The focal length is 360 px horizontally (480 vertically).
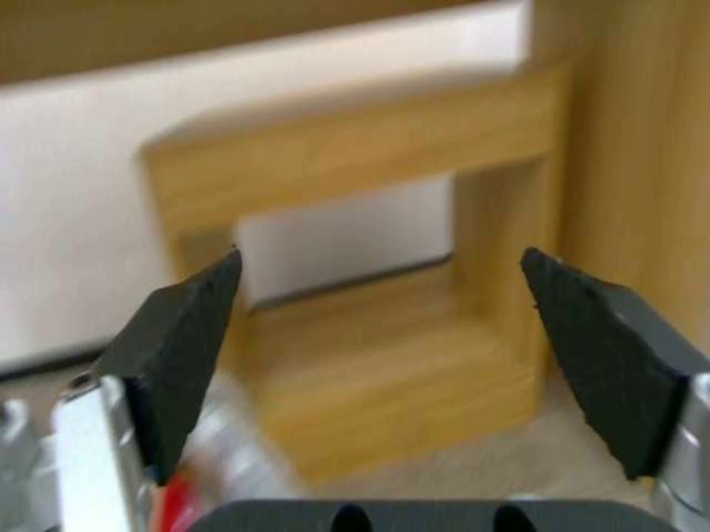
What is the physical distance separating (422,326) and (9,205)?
1.03 metres

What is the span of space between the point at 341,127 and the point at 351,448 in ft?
1.35

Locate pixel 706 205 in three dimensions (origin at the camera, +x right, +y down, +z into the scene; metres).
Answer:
(0.425, -0.051, 0.428)

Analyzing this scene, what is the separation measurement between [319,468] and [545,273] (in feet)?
1.95

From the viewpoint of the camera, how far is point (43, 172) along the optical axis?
2.851 ft

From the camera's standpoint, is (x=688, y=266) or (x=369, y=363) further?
(x=369, y=363)

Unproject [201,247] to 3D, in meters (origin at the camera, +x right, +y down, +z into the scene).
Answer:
(-0.228, -0.016, 0.528)

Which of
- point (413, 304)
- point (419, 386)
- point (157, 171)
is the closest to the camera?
point (157, 171)

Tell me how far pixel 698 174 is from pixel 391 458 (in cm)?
53.6

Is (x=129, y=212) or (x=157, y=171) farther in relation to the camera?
(x=129, y=212)

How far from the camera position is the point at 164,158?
452mm

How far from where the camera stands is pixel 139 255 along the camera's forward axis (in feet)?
3.15

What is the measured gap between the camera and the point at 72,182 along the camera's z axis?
2.896 ft

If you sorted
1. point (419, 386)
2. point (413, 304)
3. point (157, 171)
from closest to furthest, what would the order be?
point (157, 171), point (419, 386), point (413, 304)

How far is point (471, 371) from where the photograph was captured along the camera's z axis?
0.65 m

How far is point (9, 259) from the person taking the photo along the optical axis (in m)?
0.92

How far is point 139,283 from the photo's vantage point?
0.99 m

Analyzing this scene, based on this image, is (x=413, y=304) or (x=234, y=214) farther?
(x=413, y=304)

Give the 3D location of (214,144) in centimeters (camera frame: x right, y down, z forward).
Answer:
(-17.9, -11.2, 45.3)

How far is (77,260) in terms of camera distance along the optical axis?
37.17 inches

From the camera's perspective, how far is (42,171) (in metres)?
0.87

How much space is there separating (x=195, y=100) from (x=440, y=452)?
0.81 metres

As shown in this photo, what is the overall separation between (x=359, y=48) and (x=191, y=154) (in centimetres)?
56.2
